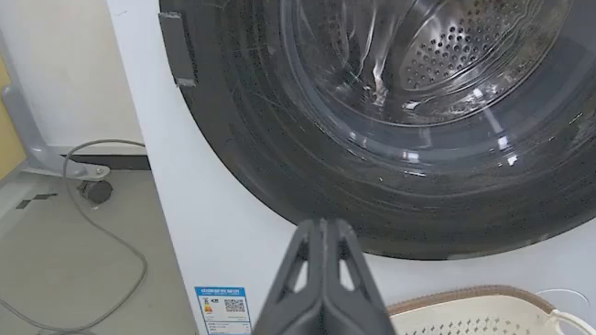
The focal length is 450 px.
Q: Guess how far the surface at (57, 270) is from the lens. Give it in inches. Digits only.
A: 35.6
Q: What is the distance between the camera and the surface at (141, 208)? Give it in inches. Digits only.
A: 41.8
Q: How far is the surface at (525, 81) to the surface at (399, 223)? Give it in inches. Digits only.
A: 8.0
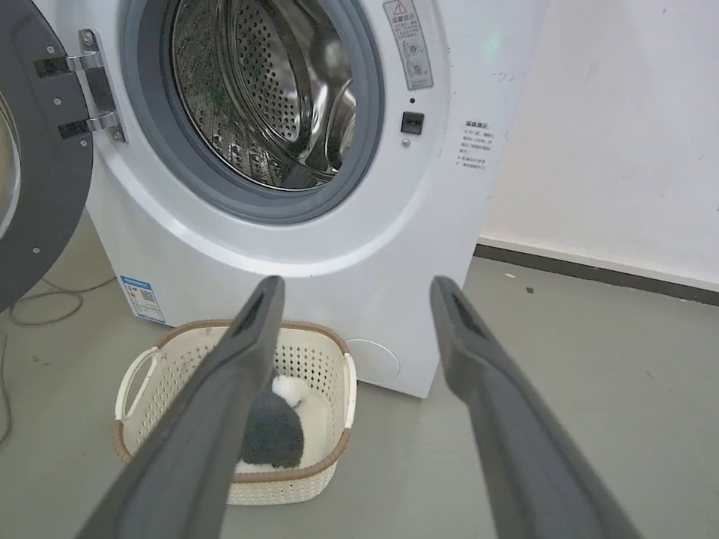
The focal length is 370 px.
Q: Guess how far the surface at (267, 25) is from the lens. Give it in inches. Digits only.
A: 28.9
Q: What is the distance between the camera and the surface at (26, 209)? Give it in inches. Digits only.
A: 17.1
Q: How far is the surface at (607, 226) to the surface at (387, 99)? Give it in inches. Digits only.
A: 30.4
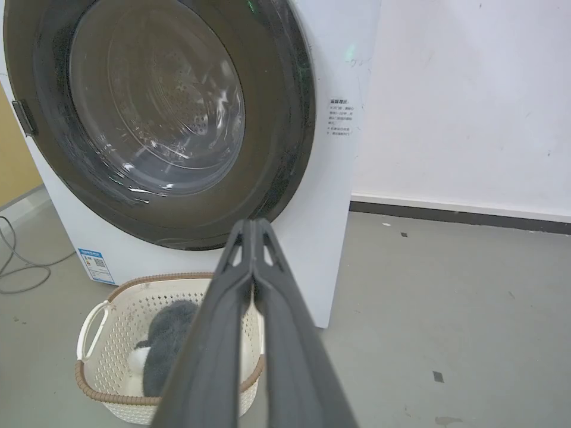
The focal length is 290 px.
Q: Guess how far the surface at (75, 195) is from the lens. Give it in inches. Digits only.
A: 20.2
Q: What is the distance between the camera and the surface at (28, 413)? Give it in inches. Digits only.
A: 18.9
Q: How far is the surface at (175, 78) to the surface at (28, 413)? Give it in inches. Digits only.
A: 26.8
